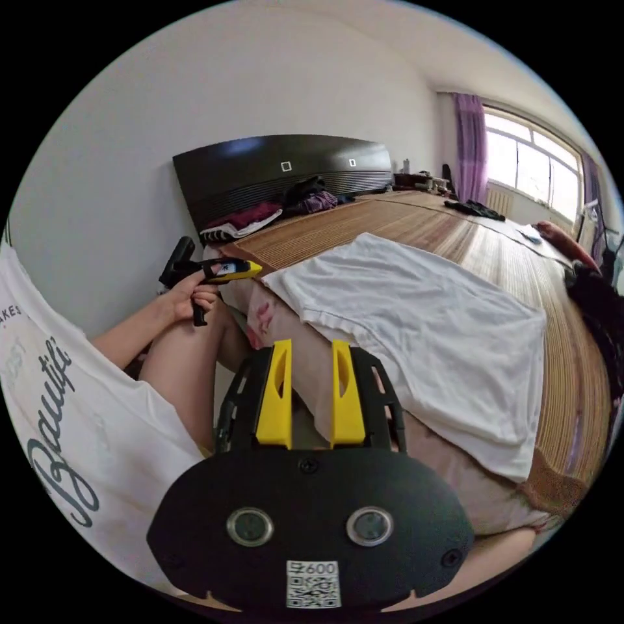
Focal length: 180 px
> is the point at (363, 180) behind the point at (246, 297) depth-wise
A) Yes
B) No
A
> Please determine how far apart the point at (342, 210) and the point at (314, 258) are.
A) 0.966 meters
B) 0.226 meters
C) 1.997 meters
D) 0.468 meters
A
> Which is closer to the camera if you compare the point at (275, 308) and the point at (342, 210)?
A) the point at (342, 210)
B) the point at (275, 308)
B
> What's the distance from my viewpoint to the point at (227, 184)?
A) 2.584 meters
B) 1.403 meters
B
